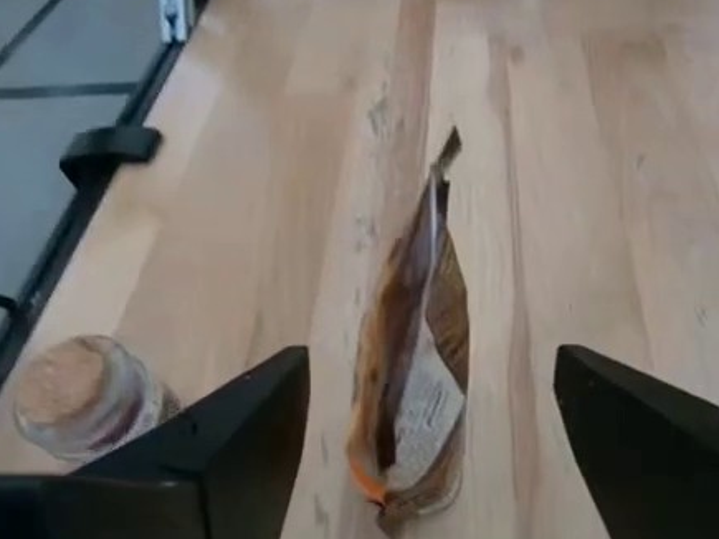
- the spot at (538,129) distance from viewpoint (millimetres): 296
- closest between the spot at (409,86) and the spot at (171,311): spot at (171,311)
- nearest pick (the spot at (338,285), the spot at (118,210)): spot at (338,285)
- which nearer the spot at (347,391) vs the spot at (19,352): spot at (347,391)
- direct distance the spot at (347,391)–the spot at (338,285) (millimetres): 54
